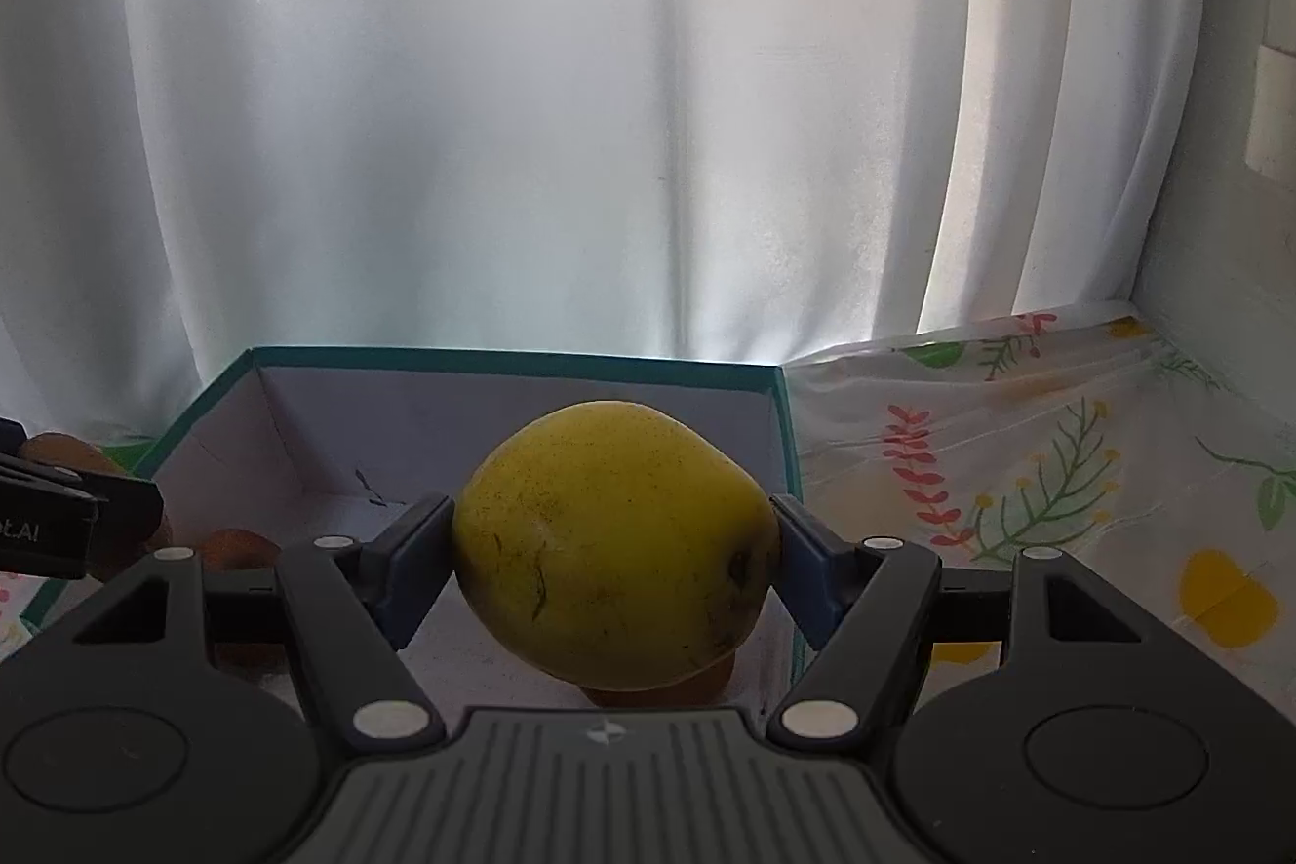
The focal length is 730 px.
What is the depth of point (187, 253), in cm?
37.2
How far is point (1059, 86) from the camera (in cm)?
40.0
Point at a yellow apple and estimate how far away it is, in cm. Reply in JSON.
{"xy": [610, 556], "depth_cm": 10.6}
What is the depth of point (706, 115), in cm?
39.4
